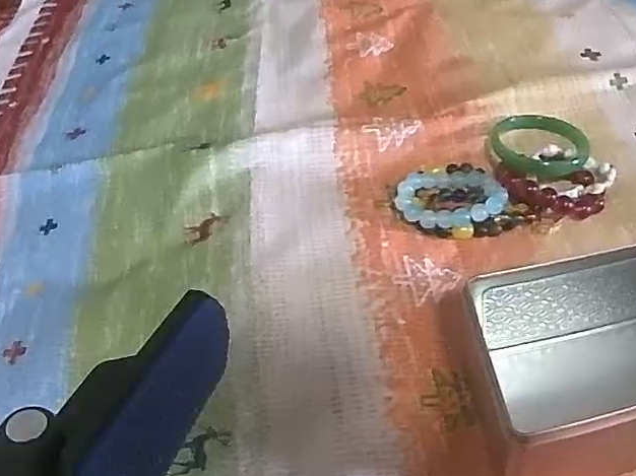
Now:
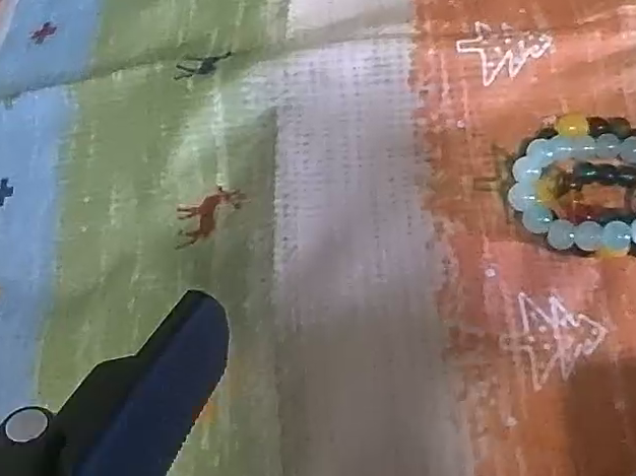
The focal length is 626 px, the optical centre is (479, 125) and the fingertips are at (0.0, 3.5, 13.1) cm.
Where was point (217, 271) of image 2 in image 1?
[211, 255]
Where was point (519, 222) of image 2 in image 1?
[402, 218]
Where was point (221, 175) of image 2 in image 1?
[214, 206]
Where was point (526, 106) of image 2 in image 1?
[406, 162]
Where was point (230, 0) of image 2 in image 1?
[214, 113]
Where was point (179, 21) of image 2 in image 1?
[177, 125]
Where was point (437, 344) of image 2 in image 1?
[352, 280]
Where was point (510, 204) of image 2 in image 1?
[396, 208]
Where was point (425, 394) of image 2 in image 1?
[344, 308]
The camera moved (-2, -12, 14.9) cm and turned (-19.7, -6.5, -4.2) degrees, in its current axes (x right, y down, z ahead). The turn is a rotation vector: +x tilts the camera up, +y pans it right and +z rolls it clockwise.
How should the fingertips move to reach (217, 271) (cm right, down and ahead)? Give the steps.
Match in image 1: (211, 255)
Lens distortion: large, but it has little effect on this depth
With the camera's turn undone = (211, 255) rotated by (19.7, 6.5, 4.2) degrees = (293, 20)
Parallax in y = 20 - 271 = -251 px
Pixels from centre = 20 - 125 = -105 px
Depth = (focal length × move down - pixels from centre × move ahead) / parallax = (626 × (-12) - (-105) × 14.9) / (-251) = (-7512 - (-1564.5)) / (-251) = -5947.5 / (-251) = 23.7 cm
Right of the camera ≈ -10.8 cm
Down from the camera ≈ 6.0 cm
Offset = (right, down, depth) - fingertips = (-10.8, 6.0, 23.7) - (0.0, 3.5, 13.1) = (-10.8, 2.5, 10.6) cm
Between the fingers? no
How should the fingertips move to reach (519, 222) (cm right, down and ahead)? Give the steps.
Match in image 1: (402, 218)
Lens distortion: small
With the camera's turn undone = (402, 218) rotated by (19.7, 6.5, 4.2) degrees = (475, -3)
Parallax in y = -3 - 222 = -225 px
Pixels from centre = -3 - 125 = -128 px
Depth = (focal length × move down - pixels from centre × move ahead) / parallax = (626 × (-12) - (-128) × 14.9) / (-225) = (-7512 - (-1907.2)) / (-225) = -5604.8 / (-225) = 24.9 cm
Right of the camera = (x - centre x) × depth / focal length = (519 - 479) × 24.9 / 626 = 1.6 cm
Down from the camera = (y - centre y) × depth / focal length = (222 - 125) × 24.9 / 626 = 3.9 cm
Offset = (right, down, depth) - fingertips = (1.6, 3.9, 24.9) - (0.0, 3.5, 13.1) = (1.6, 0.4, 11.8) cm
Between the fingers? no
